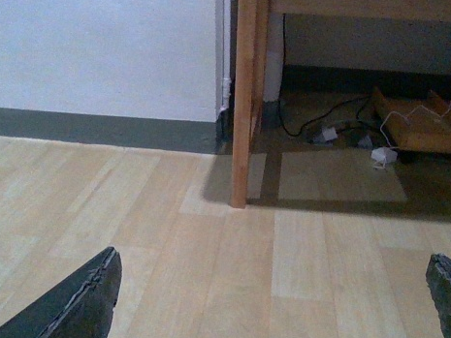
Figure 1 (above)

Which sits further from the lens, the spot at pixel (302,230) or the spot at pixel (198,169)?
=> The spot at pixel (198,169).
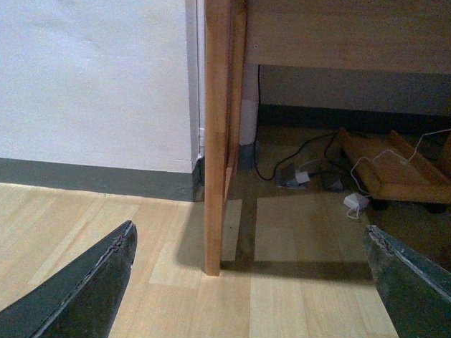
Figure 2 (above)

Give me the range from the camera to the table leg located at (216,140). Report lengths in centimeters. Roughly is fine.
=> Approx. 49 centimetres.
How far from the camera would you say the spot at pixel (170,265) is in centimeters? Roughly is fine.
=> Approx. 71 centimetres.
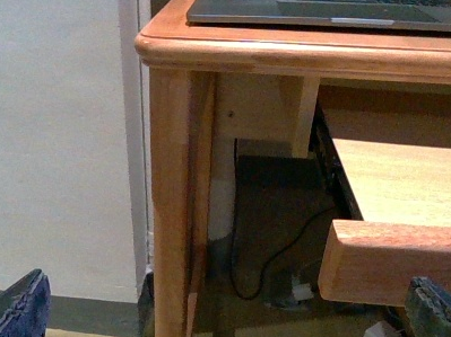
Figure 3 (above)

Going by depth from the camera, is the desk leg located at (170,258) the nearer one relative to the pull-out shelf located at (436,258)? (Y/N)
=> N.
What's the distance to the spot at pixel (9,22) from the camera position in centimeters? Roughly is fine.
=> Approx. 65 centimetres.
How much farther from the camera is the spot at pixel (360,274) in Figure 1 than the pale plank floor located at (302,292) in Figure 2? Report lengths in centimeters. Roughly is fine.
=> 13 centimetres.
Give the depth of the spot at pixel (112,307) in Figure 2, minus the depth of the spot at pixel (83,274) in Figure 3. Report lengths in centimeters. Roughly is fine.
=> -79 centimetres.
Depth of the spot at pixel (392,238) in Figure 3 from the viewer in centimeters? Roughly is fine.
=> Approx. 25 centimetres.
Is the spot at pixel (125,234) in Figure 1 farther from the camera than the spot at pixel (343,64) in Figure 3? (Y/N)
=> Y.
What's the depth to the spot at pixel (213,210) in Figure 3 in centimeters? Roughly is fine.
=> Approx. 108 centimetres.
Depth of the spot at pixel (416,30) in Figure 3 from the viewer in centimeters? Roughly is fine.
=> Approx. 42 centimetres.
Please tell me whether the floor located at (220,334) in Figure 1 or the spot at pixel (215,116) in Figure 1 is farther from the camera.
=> The spot at pixel (215,116) in Figure 1.
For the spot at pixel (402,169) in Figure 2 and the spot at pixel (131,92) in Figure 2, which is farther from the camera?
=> The spot at pixel (402,169) in Figure 2.
